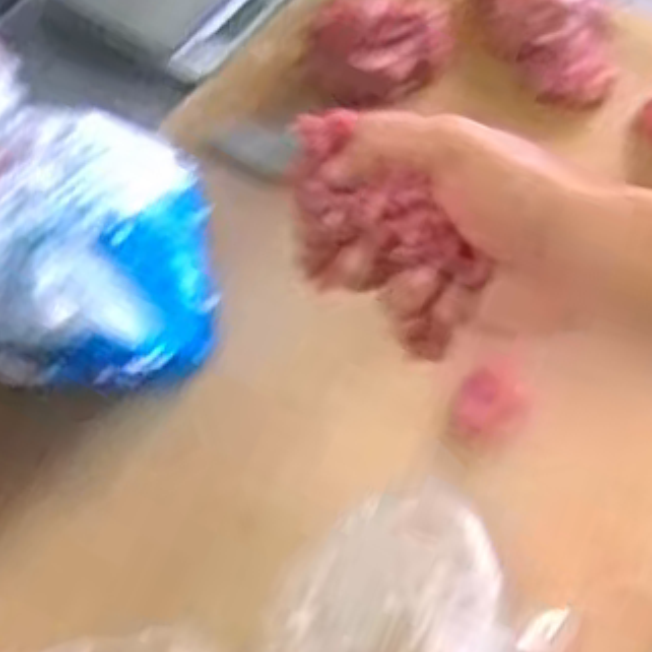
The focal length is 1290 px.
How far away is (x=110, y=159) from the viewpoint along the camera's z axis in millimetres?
643

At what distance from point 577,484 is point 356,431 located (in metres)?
0.099

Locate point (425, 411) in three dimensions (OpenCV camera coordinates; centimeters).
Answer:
(4.4, 3.7, 57.8)

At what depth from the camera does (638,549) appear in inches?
21.78

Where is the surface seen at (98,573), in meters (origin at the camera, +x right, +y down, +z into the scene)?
(-0.096, 0.104, 0.569)

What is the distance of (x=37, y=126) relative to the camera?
682 millimetres

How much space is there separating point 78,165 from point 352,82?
15.0 cm

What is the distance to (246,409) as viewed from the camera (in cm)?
59.8

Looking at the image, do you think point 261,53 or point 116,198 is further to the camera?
point 261,53

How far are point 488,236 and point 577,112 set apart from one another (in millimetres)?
214

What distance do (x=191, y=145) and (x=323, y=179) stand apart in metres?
0.193

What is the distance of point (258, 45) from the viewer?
0.704 m

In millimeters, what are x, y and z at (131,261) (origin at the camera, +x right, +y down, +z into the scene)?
(-89, -31, 597)

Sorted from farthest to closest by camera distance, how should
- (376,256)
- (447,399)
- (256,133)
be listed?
(256,133) → (447,399) → (376,256)

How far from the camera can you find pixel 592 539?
0.556 metres

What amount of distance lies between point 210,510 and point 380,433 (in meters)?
0.081

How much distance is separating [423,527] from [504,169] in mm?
146

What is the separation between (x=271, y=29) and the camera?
708 mm

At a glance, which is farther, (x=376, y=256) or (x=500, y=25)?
(x=500, y=25)

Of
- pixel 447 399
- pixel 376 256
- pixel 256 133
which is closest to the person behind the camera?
pixel 376 256

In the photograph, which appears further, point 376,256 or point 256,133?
point 256,133

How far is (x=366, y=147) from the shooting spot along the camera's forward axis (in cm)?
49.4

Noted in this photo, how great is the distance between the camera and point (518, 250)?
0.487 meters
